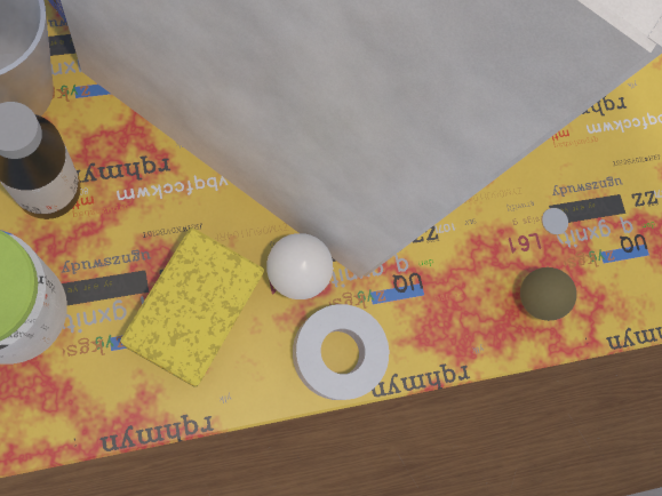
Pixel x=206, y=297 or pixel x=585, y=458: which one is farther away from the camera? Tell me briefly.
Comparing pixel x=585, y=458 and pixel x=206, y=297, the more distant object is pixel x=585, y=458.
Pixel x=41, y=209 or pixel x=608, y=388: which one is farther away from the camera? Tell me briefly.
Comparing pixel x=608, y=388 and pixel x=41, y=209, the more distant object is pixel x=608, y=388.
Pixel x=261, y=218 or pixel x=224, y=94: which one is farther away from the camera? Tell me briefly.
Comparing pixel x=224, y=94 and pixel x=261, y=218, the more distant object is pixel x=261, y=218.
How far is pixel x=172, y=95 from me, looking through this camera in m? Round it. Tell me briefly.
Seen from the camera, pixel x=172, y=95 lies at a depth of 0.46 metres.
